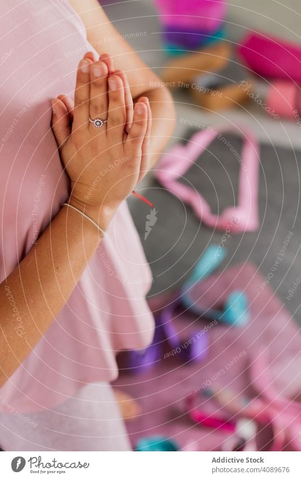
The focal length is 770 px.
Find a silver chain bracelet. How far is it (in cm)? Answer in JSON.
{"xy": [87, 218], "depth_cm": 83.3}
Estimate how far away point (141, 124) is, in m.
0.776
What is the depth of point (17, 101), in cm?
78.9
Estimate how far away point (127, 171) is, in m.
0.820
